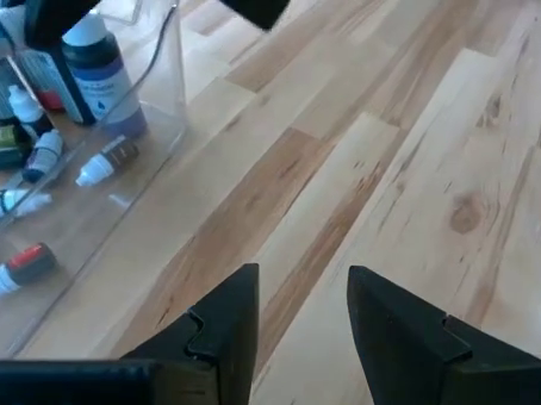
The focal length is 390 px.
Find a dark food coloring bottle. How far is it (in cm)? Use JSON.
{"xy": [31, 263], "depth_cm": 24.2}
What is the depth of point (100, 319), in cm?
23.6
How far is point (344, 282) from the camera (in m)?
0.25
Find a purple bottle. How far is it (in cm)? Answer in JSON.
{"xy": [89, 45], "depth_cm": 23.7}
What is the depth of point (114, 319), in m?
0.24
